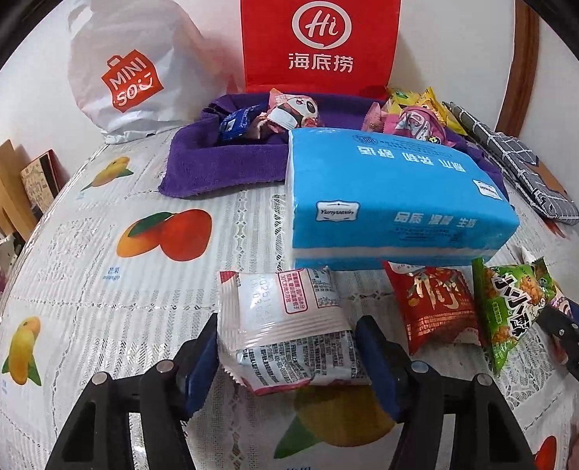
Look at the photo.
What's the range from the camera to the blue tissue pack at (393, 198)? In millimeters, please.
Around 104 millimeters.
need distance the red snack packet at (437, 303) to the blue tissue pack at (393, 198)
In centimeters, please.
Around 5.7 centimeters.
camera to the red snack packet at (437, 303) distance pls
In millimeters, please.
Around 100 millimeters.
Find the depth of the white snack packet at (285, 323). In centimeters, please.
Around 9.2 centimeters.
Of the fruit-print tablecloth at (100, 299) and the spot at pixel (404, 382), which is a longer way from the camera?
The fruit-print tablecloth at (100, 299).
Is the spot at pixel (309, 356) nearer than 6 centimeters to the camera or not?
No.
